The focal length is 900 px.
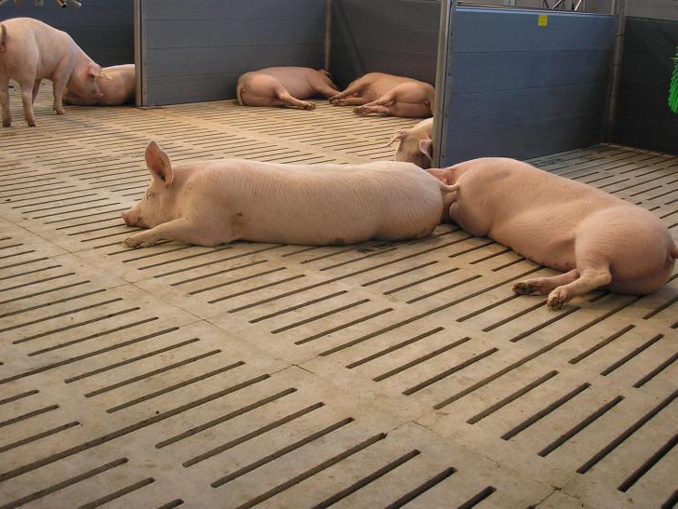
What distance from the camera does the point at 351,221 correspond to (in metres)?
4.63

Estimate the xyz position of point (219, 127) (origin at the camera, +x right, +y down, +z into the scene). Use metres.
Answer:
(-1.07, -1.13, 7.99)

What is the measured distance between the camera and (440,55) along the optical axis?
626 centimetres

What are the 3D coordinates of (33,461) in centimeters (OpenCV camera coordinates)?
(-90, 61, 264)

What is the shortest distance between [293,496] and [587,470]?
89 cm

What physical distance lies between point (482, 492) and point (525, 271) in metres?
2.10

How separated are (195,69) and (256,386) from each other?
6.64 meters

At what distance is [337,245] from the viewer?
471 centimetres

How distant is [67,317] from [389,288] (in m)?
1.43

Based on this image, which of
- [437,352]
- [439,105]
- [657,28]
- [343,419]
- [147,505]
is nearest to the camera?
[147,505]

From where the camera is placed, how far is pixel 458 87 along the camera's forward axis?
642cm

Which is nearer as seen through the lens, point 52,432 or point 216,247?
point 52,432

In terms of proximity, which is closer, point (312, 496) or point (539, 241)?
point (312, 496)

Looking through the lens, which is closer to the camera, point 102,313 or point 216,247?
point 102,313

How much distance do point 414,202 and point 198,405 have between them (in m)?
2.13

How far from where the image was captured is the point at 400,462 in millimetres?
2694

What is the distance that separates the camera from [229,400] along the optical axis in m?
3.03

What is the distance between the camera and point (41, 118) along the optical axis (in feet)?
26.4

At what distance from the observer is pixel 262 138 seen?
751 cm

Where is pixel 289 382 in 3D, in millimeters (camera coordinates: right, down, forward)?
(-174, 452, 3162)

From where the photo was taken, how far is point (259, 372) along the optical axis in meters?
3.23

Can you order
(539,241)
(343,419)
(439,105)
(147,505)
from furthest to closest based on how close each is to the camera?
(439,105) → (539,241) → (343,419) → (147,505)

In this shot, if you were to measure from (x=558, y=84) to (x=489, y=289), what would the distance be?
3.73 metres
